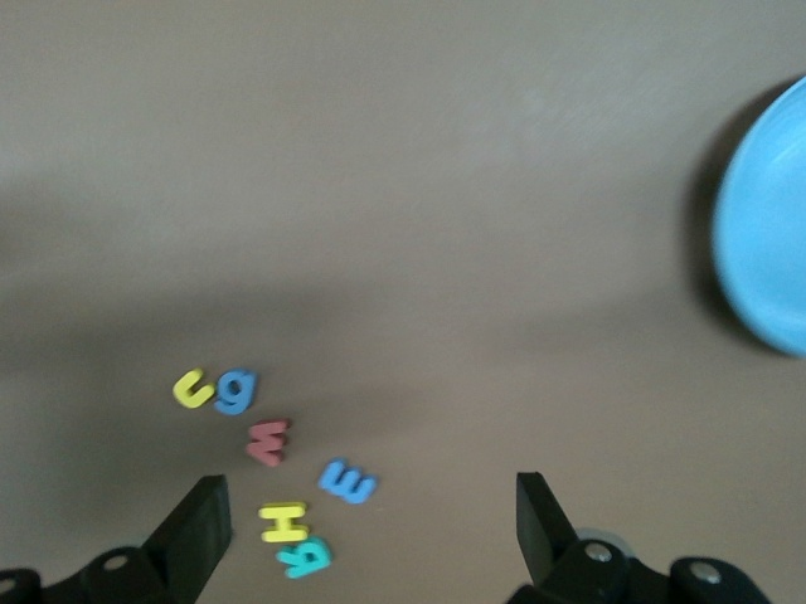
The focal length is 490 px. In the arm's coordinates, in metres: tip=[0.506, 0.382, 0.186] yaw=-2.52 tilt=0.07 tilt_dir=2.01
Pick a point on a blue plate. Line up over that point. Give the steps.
Blue plate: at (760, 217)
Spot straight below the gripper: (391, 338)
Gap right in the picture ≈ 0.253 m
Gap up in the picture ≈ 0.085 m
Picture right, in the arm's axes = (cos(yaw), sin(yaw)) = (cos(-2.52), sin(-2.52)) = (-0.813, -0.582)
Picture up, in the arm's axes = (-sin(yaw), cos(yaw)) = (0.582, -0.813)
Move = gap right · picture right + gap up · picture up = 0.253 · (-0.813, -0.582) + 0.085 · (0.582, -0.813) = (-0.156, -0.216) m
Target = tip + move = (0.506, 0.382) + (-0.156, -0.216) = (0.350, 0.166) m
Length of the move = √((-0.156)² + (-0.216)²) = 0.266 m
Lined up before the move (within 0.02 m)? 0.266 ≥ 0.02, so no
